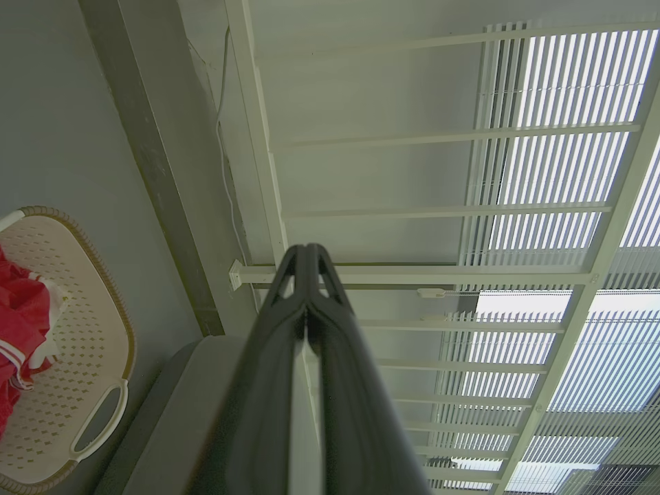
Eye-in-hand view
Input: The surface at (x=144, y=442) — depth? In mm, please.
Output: About 554 millimeters.
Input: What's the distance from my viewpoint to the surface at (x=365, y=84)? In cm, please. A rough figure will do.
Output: About 93 centimeters.
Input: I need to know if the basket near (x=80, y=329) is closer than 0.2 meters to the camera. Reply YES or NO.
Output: NO.
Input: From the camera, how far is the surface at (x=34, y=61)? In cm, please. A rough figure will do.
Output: About 43 centimeters.
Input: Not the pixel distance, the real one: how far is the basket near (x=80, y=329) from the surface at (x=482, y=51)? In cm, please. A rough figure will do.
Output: About 99 centimeters.
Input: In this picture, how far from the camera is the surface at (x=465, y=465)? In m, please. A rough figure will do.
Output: About 1.54 meters.
